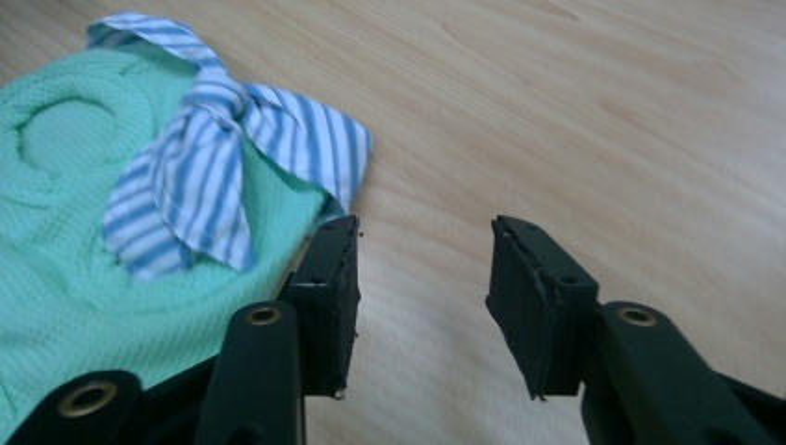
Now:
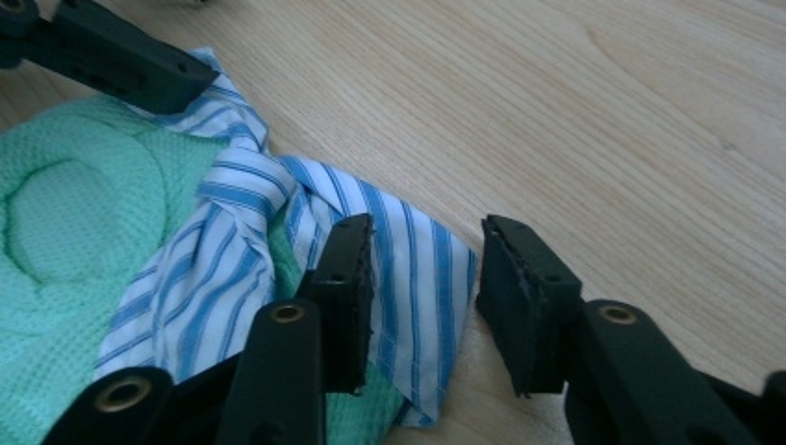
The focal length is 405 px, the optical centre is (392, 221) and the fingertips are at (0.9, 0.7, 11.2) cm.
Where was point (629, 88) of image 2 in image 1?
[468, 54]
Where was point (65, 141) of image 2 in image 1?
[68, 82]
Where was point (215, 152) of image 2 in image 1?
[192, 79]
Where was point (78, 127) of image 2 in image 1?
[78, 70]
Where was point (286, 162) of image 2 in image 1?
[245, 86]
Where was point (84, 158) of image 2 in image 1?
[84, 93]
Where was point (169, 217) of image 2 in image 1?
[158, 124]
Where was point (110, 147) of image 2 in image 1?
[105, 83]
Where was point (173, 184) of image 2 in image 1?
[158, 106]
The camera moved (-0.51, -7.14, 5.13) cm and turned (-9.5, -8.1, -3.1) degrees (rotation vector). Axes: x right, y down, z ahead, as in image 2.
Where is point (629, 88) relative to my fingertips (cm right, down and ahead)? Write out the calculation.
Same point in image 1: (468, 54)
Lens distortion: small
With the camera's turn undone = (468, 54) rotated by (9.5, 8.1, 3.1) degrees = (552, -34)
Shift in y = -34 - 88 = -122 px
Pixels from centre = -34 - 221 = -255 px
Depth = (focal length * move down - pixels from centre * move ahead) / shift = (405 * (-7.14) - (-255) * 5.13) / (-122) = (-2891.7 - (-1308.15)) / (-122) = -1583.55 / (-122) = 13.0 cm
Right of the camera ≈ 7.7 cm
Down from the camera ≈ -4.4 cm
From the fingertips = (right, down, depth) - fingertips = (7.7, -4.4, 13.0) - (0.9, 0.7, 11.2) = (6.8, -5.1, 1.8) cm
If I closed now, would that point be between the fingertips? no
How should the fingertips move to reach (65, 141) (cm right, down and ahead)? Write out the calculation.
Same point in image 1: (68, 82)
Lens distortion: small
With the camera's turn undone = (68, 82) rotated by (9.5, 8.1, 3.1) degrees = (143, 4)
Shift in y = 4 - 141 = -137 px
Pixels from centre = 4 - 221 = -217 px
Depth = (focal length * move down - pixels from centre * move ahead) / shift = (405 * (-7.14) - (-217) * 5.13) / (-137) = (-2891.7 - (-1113.21)) / (-137) = -1778.49 / (-137) = 13.0 cm
Right of the camera = (x - centre x) * depth / focal length = (65 - 392) * 13.0 / 405 = -10.5 cm
Down from the camera = (y - centre y) * depth / focal length = (141 - 221) * 13.0 / 405 = -2.6 cm
From the fingertips = (right, down, depth) - fingertips = (-10.5, -2.6, 13.0) - (0.9, 0.7, 11.2) = (-11.4, -3.3, 1.8) cm
If I closed now, would that point be between the fingertips? no
